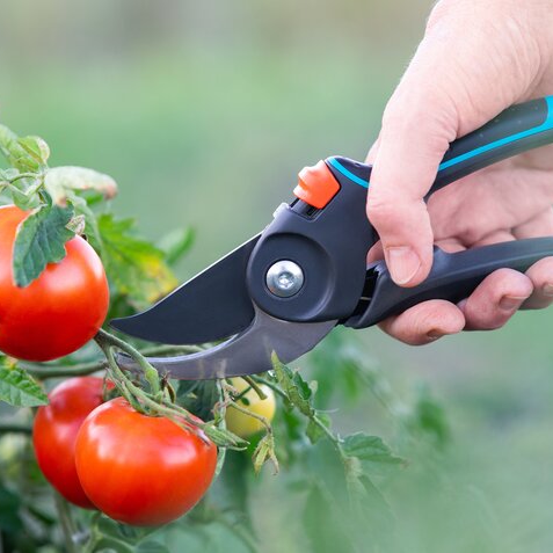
Camera distance of the pruning shears? Tell me briefly.
The pruning shears sit 617mm from the camera.
Please tell me the depth of the black handle located at (513, 257) as seen from the camera. Use a full sentence.
The camera sees the black handle located at (513, 257) at a depth of 632mm.
From the camera's point of view, is the ripe red tomato located at (31, 305) more than 200mm away?
Yep
Range to the blue handle grip? Use a full sentence.
The distance from the camera to the blue handle grip is 631mm.
Depth-wise, which is further back, the spot at (544, 223) or the black curved blade located at (242, 350)? Use a full sentence.
Looking at the spot at (544, 223) and the black curved blade located at (242, 350), the one further back is the spot at (544, 223).
What's the depth to the spot at (375, 313)? Use a full sentence.
The camera sees the spot at (375, 313) at a depth of 626mm.
From the camera, how far is the spot at (92, 297)? Use a full sentence.
By my estimate, the spot at (92, 297) is 538mm from the camera.
How far from the camera would you say the spot at (161, 420) is? Use a full sentence.
The camera sees the spot at (161, 420) at a depth of 550mm.
